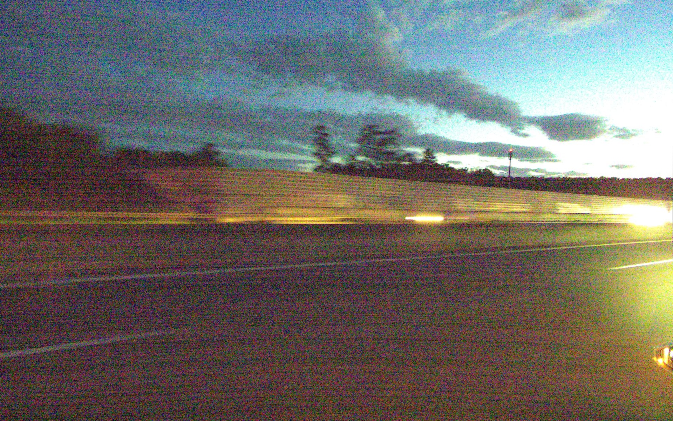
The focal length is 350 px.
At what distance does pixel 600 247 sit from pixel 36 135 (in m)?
36.3

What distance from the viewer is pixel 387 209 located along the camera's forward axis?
1417 inches

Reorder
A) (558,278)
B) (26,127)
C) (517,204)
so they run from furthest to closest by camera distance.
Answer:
(517,204) > (26,127) > (558,278)

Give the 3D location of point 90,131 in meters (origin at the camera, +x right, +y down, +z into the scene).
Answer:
(-24.72, -7.76, 34.35)

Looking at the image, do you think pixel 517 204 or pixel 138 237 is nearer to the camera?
pixel 138 237

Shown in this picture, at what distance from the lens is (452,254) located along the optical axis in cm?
1188

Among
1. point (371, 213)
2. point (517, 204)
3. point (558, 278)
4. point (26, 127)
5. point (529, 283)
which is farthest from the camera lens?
point (517, 204)

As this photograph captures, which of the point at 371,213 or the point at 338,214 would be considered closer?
the point at 338,214

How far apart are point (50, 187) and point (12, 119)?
5830mm

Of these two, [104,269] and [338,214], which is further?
[338,214]

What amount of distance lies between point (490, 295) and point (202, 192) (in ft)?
85.7

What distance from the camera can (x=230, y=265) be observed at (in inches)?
336

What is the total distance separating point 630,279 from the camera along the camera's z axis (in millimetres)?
7977

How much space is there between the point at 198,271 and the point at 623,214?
82119mm

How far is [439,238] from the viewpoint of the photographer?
13219 mm

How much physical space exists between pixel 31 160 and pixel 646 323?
3365cm

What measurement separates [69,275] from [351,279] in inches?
224

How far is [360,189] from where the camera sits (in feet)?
113

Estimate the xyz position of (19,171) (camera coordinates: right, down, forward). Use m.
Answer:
(-22.90, -2.90, 24.75)

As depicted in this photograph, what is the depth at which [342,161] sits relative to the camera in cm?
6082

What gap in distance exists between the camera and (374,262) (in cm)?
955

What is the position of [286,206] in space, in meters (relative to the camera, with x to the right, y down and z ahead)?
(-4.64, -0.52, 30.24)

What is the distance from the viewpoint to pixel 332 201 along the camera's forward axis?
107 feet
